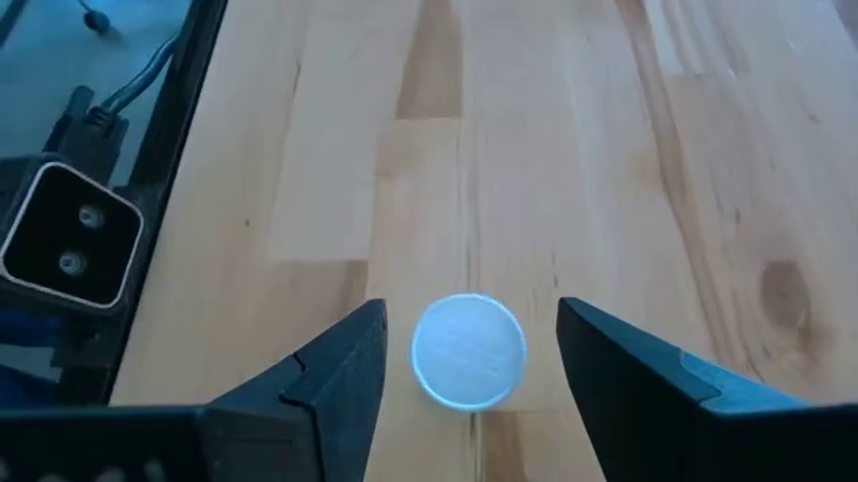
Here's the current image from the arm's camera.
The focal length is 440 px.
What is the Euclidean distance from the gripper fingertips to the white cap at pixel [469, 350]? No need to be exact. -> approx. 11 mm
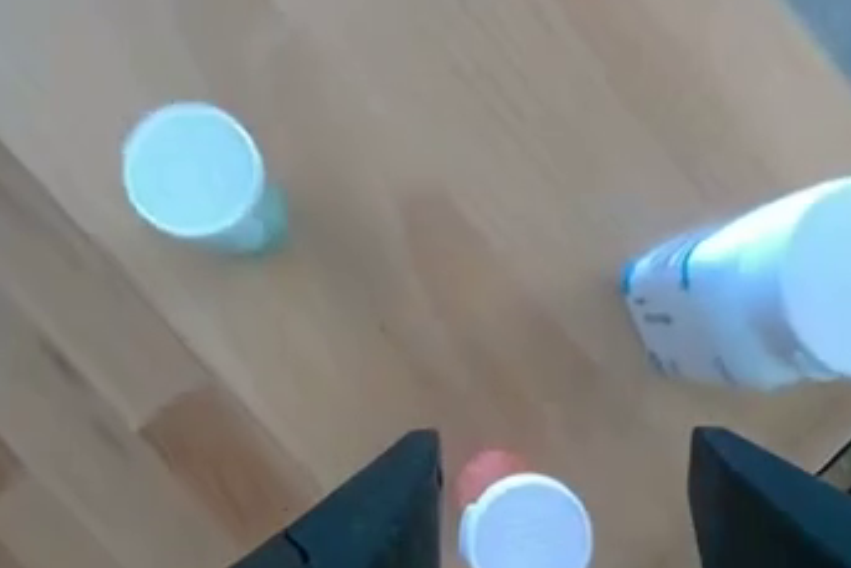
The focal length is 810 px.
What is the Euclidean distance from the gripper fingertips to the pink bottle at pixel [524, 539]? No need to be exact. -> approx. 63 mm
